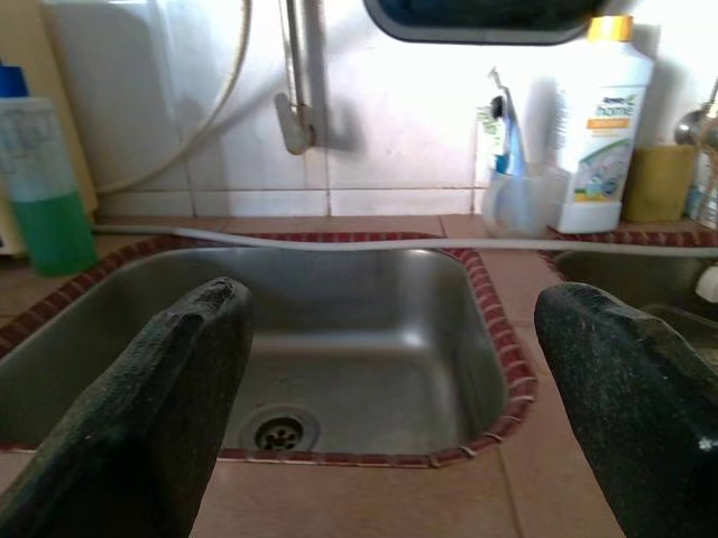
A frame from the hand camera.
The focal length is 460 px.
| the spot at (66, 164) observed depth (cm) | 43.4 |
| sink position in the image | (347, 326) |
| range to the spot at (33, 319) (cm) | 38.8 |
